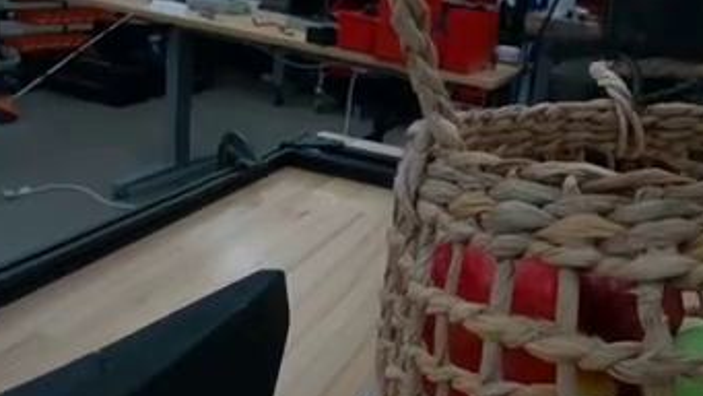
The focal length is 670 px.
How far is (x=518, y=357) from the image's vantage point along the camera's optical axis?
16.2cm

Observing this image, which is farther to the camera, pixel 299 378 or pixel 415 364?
pixel 299 378

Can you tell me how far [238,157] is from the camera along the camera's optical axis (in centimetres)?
78.6

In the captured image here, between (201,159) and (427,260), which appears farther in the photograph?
(201,159)

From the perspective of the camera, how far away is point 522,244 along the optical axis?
156mm

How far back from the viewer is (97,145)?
11.208ft

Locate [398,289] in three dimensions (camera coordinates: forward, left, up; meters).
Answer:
(0.198, -0.015, -0.027)

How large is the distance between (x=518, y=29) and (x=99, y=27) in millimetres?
2984

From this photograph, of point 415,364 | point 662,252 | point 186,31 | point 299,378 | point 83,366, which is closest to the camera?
point 83,366

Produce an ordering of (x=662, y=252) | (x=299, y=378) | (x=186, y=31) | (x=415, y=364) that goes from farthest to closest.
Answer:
(x=186, y=31) > (x=299, y=378) > (x=415, y=364) > (x=662, y=252)

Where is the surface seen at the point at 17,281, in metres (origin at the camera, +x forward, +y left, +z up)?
(0.504, 0.225, -0.057)

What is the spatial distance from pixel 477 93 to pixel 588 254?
201.0cm

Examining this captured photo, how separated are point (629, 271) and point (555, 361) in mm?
28

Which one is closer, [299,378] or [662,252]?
[662,252]

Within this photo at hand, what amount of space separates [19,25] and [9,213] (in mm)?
1884

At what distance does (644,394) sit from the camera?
144 millimetres

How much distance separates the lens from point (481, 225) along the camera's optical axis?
0.547ft

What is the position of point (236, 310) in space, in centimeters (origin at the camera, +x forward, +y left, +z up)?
(9.1, 1.4, -1.5)

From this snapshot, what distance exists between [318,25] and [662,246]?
2.274 meters

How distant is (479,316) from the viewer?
16.2 centimetres

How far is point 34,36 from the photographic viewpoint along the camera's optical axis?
414.6cm

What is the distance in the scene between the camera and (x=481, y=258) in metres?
0.169

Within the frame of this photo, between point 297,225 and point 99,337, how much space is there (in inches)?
9.49
